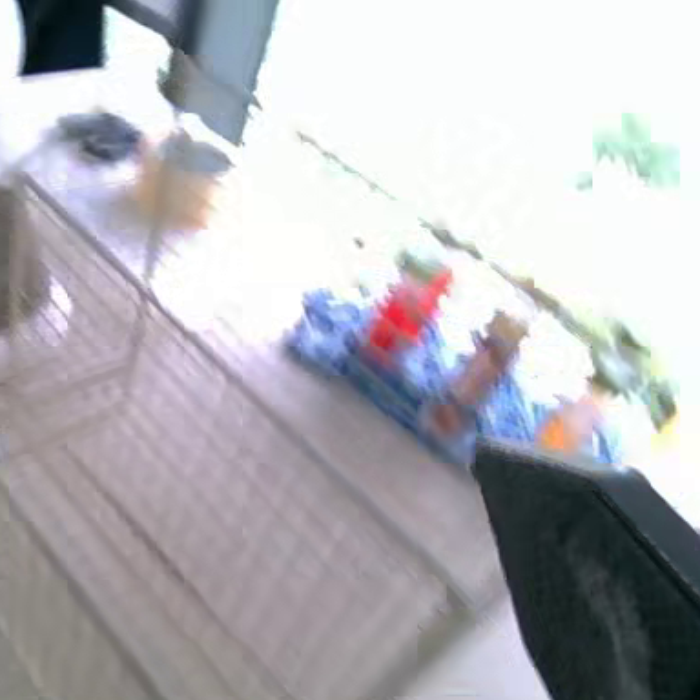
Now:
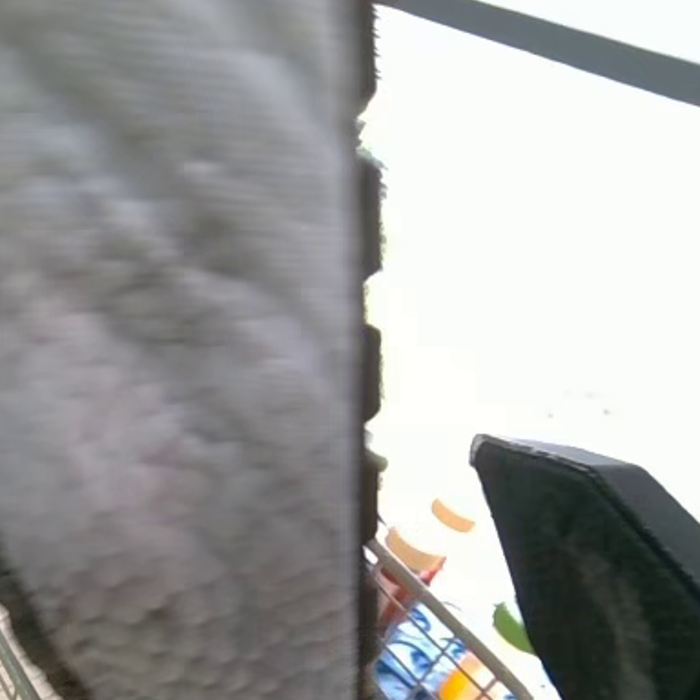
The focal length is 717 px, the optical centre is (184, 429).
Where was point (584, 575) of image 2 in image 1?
on the gripper
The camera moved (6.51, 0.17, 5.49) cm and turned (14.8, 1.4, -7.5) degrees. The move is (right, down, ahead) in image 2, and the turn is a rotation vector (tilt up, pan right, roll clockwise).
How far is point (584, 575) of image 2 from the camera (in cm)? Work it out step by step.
In image 1: it moves with the camera, so can't triangulate
Depth ≈ 7.7 cm
